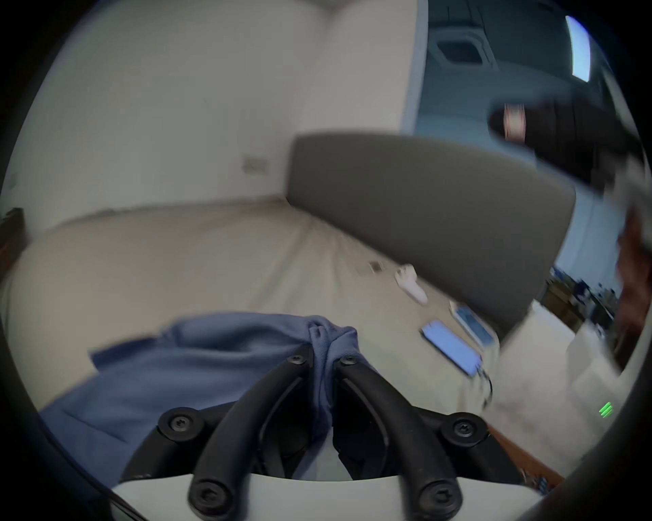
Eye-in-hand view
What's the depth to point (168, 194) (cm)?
About 89 cm.

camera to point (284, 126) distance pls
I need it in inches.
About 44 in.

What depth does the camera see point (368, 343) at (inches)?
About 14 in.

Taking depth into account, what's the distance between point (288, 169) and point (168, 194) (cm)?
About 83 cm.

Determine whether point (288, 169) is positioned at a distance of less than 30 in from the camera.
No.

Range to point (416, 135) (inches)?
About 21 in.

